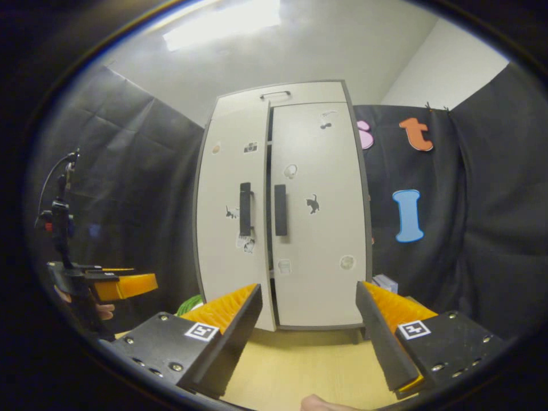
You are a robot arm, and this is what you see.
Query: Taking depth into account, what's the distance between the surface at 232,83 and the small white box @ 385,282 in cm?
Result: Roughly 251.7 centimeters in a straight line.
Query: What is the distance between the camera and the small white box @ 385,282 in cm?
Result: 50.5 centimeters.
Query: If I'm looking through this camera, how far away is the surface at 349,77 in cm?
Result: Roughly 161.7 centimeters from the viewpoint.
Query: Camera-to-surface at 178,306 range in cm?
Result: It's roughly 94.5 centimeters from the lens.
